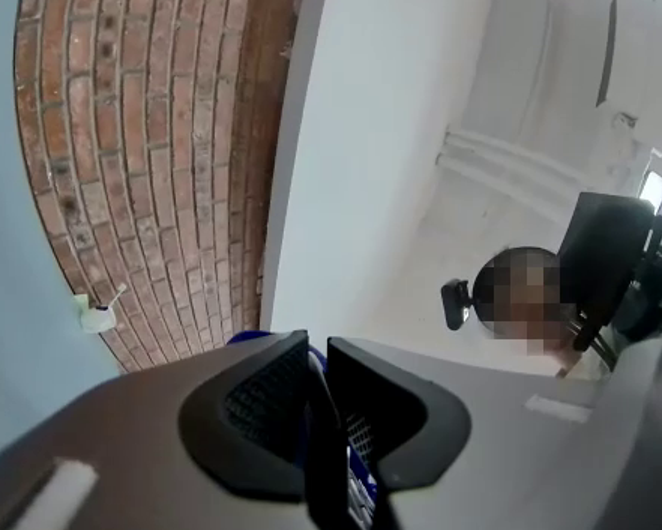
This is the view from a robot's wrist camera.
From this vantage point, how far off is the surface at 433,222 (centimetres)? A rough figure will do.
191cm
Compare the surface at 216,164 with the surface at 228,213: which one is closer to the camera?
The surface at 216,164
How far back from the lens is the surface at 299,268 (centimetres)? A rough figure will do.
95cm
Estimate the distance between the camera and the surface at 213,134. Give it in centimetres. A rough figure will do.
50cm
Straight-line distance, the surface at 433,222 to the surface at 213,134 (centimetres)? A rough figure will do.
187cm
